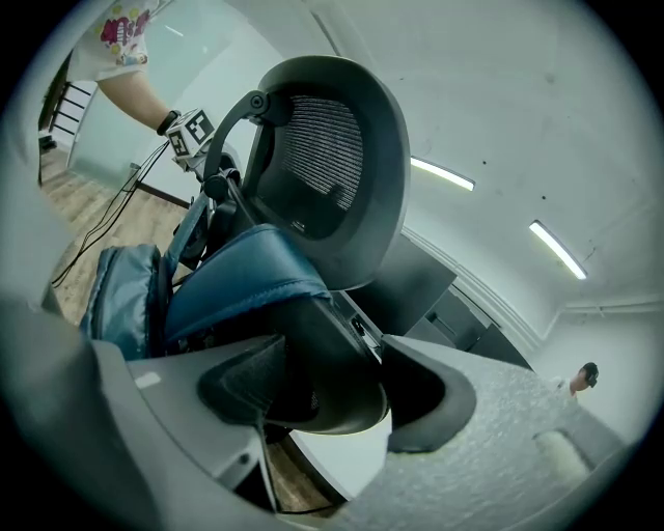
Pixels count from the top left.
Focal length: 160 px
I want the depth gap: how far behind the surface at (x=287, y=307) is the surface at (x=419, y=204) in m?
2.755
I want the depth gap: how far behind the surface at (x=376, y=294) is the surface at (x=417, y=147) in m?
1.774
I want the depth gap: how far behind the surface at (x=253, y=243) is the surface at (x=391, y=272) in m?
0.417
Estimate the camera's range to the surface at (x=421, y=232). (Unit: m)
2.821
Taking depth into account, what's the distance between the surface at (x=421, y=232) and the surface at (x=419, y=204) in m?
0.585
